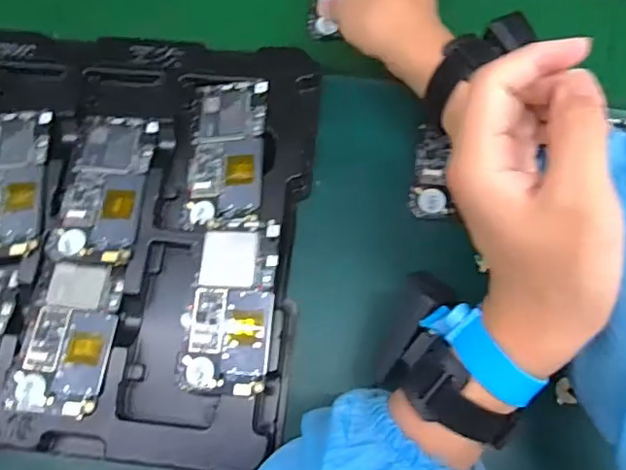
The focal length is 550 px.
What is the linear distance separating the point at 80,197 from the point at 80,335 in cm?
10.7

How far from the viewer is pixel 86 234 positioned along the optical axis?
0.422m

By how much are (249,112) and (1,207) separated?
207 millimetres

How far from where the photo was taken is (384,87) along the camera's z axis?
1.502ft

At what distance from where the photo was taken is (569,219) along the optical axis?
0.770 feet

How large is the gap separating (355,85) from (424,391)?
0.271 meters

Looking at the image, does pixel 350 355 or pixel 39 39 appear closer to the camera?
pixel 350 355

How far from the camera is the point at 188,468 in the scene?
0.381 m

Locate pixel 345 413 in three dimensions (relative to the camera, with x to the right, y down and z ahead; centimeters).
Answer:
(1.9, 10.2, 31.7)

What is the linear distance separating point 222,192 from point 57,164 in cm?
13.6

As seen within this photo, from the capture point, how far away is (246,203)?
0.422 m

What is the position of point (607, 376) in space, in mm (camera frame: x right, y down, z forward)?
(158, 76, 297)

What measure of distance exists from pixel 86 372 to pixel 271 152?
211 mm

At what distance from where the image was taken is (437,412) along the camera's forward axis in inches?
11.26

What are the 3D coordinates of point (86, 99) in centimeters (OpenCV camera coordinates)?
(-19.1, -11.5, 46.9)

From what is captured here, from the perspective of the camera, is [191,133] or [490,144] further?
[191,133]

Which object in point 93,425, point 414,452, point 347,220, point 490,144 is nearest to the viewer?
point 490,144

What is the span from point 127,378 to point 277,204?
0.546ft

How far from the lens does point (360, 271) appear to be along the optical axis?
1.404 feet

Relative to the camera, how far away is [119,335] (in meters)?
0.408

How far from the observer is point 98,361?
0.397 metres

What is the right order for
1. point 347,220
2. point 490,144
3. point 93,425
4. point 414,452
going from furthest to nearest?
point 347,220
point 93,425
point 414,452
point 490,144
